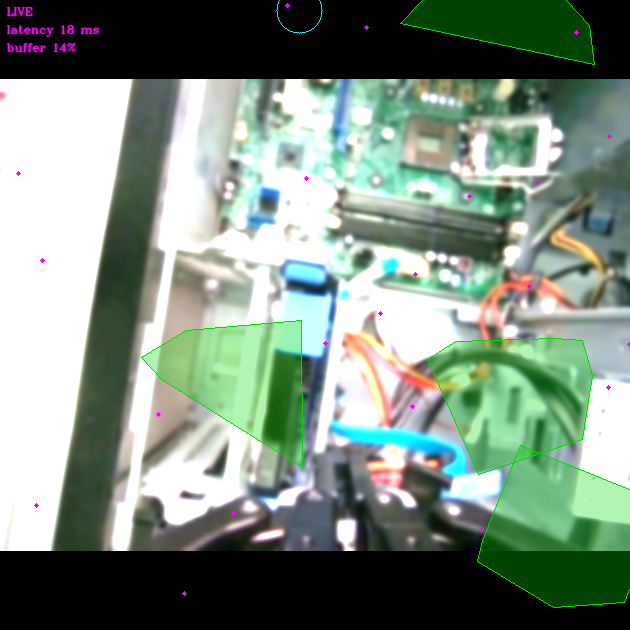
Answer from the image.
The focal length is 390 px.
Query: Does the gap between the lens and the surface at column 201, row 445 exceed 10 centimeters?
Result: Yes.
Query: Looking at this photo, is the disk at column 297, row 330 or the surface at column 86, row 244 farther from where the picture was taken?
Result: The surface at column 86, row 244.
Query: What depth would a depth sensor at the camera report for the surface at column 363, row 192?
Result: 31.3 centimeters.
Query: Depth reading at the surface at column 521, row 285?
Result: 29.3 centimeters.
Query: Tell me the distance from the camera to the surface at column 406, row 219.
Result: 31.5 centimeters.
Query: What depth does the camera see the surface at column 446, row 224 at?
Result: 31.5 centimeters.
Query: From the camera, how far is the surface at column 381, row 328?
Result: 30.4 centimeters.
